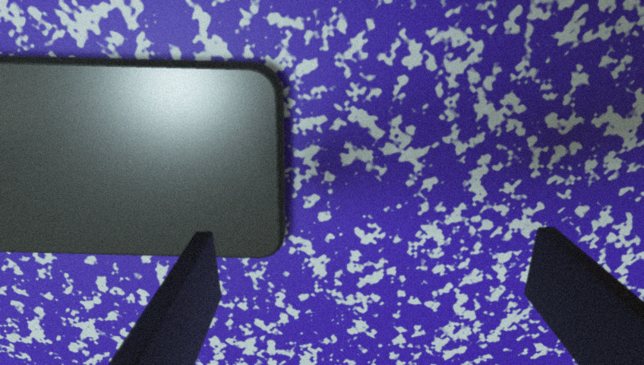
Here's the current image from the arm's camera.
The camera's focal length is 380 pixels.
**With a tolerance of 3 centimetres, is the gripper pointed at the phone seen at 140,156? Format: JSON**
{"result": false}

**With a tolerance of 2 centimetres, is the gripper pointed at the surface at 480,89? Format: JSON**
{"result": false}

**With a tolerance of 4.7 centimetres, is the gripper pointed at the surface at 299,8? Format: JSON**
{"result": false}

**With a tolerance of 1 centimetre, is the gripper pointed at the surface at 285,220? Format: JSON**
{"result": false}

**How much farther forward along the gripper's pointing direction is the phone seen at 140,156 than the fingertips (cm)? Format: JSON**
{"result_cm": 4.2}

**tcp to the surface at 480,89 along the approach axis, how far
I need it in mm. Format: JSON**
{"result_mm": 50}

